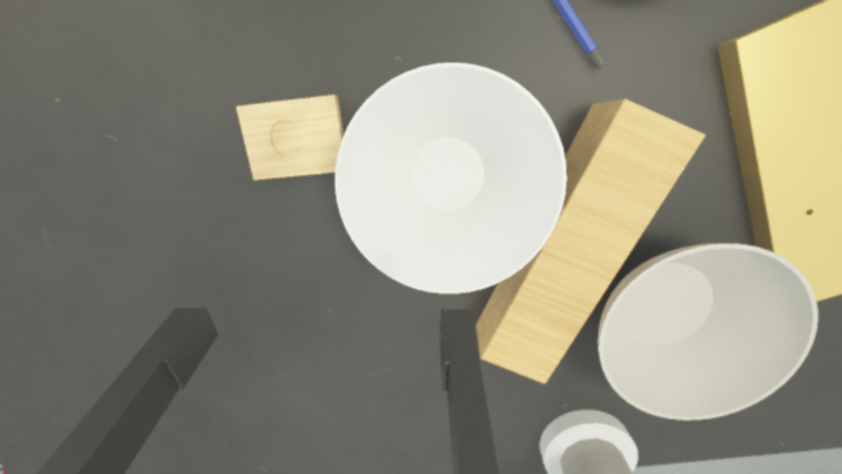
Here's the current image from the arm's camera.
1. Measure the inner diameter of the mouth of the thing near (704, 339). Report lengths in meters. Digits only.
0.14
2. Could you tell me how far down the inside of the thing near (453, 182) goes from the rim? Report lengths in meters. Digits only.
0.07
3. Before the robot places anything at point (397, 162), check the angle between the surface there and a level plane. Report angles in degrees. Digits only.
58
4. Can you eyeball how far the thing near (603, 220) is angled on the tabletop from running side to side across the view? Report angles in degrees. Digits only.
68
